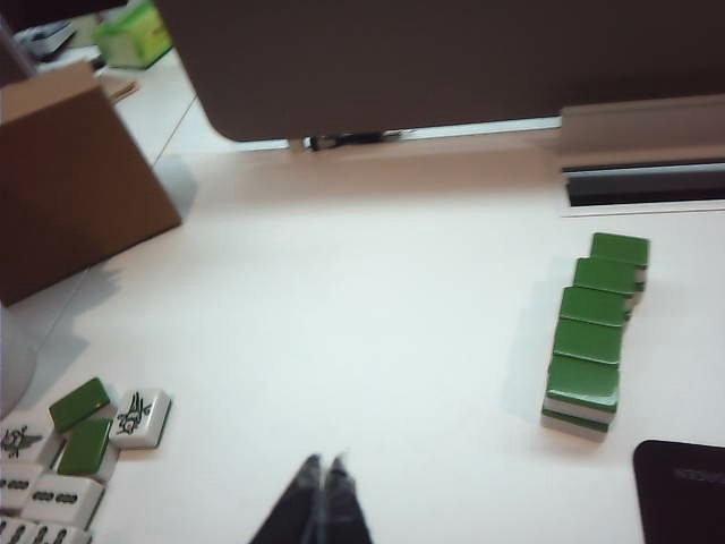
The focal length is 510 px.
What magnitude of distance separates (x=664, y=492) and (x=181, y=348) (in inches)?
15.75

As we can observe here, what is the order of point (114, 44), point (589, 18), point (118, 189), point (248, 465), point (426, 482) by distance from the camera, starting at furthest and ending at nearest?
point (114, 44), point (118, 189), point (589, 18), point (248, 465), point (426, 482)

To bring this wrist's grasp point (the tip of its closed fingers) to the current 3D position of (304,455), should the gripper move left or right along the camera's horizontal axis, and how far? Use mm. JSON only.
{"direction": "left", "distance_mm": 42}

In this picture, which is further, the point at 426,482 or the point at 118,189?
the point at 118,189

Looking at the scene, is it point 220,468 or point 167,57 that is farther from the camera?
point 167,57

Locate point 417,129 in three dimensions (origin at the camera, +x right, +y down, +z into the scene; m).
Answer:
(0.055, -0.176, 0.631)

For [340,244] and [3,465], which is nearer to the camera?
[3,465]

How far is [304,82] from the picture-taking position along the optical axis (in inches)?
23.20

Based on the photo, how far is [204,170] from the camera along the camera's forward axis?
0.685 m

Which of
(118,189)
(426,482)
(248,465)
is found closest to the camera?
(426,482)

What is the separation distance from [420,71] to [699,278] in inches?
13.46

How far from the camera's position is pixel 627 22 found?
497 mm

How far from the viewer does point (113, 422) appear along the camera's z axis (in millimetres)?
411

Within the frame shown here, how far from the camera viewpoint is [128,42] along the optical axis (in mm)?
898

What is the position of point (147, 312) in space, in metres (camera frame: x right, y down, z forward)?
(-0.226, 0.039, 0.520)

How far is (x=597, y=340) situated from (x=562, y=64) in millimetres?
320

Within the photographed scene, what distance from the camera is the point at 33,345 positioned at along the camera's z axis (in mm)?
514

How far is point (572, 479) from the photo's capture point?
0.347 metres

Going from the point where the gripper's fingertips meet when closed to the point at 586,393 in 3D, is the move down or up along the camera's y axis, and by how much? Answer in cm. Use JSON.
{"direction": "down", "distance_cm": 4.2}

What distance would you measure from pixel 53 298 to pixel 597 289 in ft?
1.776

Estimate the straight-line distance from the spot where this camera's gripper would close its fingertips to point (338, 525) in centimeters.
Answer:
1.6

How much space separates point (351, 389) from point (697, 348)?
0.889ft

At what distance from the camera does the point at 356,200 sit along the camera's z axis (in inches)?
23.28

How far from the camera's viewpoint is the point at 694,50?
51.1cm

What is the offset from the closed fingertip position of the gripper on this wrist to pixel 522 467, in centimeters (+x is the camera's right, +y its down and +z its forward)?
(11.3, 9.6, 26.3)

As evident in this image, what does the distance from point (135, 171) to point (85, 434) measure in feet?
0.885

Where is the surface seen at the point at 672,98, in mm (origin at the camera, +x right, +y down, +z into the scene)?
(309, -181, 532)
